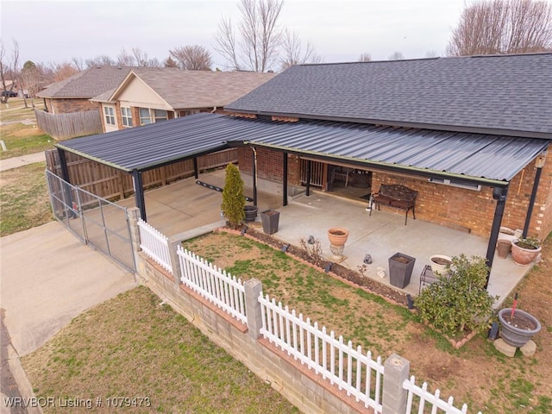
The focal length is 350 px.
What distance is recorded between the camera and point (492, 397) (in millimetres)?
4727

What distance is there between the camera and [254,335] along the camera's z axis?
5.57m

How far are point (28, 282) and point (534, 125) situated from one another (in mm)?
13039

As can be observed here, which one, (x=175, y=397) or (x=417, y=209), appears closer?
(x=175, y=397)

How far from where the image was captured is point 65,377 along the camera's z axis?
19.7 ft

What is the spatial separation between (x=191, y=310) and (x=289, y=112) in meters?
8.79

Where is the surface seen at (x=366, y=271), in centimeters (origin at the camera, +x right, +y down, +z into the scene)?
(207, 146, 792)

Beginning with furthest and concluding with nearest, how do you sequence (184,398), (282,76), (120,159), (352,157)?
(282,76), (120,159), (352,157), (184,398)

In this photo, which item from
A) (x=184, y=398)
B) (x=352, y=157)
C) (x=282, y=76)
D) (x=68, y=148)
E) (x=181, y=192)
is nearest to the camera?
(x=184, y=398)

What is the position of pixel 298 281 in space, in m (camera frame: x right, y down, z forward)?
(0.50, 1.63, 7.62)

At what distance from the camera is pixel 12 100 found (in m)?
73.7

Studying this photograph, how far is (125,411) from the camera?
207 inches

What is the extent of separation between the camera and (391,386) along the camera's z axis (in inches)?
150

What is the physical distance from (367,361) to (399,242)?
5.81 m

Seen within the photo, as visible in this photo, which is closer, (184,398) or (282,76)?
(184,398)

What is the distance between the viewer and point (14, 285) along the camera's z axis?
902 centimetres

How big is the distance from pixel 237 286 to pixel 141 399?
2.27m

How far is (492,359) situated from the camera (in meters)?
5.40

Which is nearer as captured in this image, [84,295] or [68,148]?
[84,295]

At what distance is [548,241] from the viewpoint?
30.8 ft

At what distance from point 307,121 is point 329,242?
5.65 m

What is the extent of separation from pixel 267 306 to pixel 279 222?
219 inches

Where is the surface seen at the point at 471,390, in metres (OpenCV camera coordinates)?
(2.71, 2.54, 4.83)
